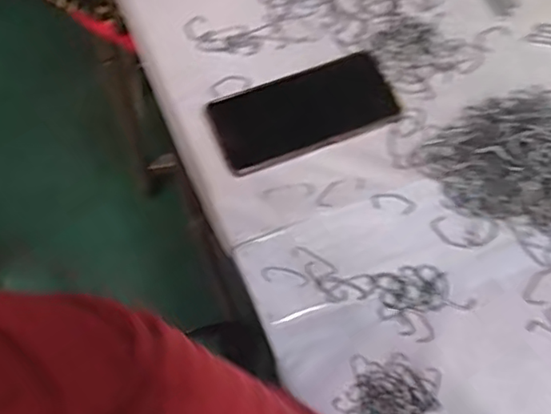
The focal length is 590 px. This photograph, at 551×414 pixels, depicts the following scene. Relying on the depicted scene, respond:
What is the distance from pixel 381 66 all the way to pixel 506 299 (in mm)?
241

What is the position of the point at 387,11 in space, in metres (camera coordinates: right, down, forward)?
(0.108, -0.189, 0.606)

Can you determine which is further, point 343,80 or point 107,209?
point 107,209

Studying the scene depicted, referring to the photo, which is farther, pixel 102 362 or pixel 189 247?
pixel 189 247

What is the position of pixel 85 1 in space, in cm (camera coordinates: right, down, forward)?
(-23.4, -25.1, 73.8)

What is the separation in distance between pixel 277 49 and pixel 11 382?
16.95 inches

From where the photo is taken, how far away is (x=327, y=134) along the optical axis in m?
0.540

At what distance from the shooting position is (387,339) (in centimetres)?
47.0

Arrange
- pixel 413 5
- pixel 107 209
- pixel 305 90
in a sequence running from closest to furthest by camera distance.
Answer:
1. pixel 305 90
2. pixel 413 5
3. pixel 107 209

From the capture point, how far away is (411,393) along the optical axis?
0.450 metres

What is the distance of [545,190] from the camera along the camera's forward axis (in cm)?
50.2

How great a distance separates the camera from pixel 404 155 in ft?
1.767

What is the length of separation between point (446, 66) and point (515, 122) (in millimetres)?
101

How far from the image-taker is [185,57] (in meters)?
0.580

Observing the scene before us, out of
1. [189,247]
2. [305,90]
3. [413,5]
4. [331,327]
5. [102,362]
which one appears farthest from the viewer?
[189,247]

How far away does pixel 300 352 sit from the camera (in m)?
0.464

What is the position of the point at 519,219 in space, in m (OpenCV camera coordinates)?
(0.206, 0.011, 0.518)

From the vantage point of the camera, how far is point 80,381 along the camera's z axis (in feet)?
0.959

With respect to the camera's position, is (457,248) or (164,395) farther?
(457,248)

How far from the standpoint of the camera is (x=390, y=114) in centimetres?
55.5

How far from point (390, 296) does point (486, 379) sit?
9.5 cm

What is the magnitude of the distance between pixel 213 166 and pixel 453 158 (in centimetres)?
21.0

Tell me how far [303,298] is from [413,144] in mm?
173
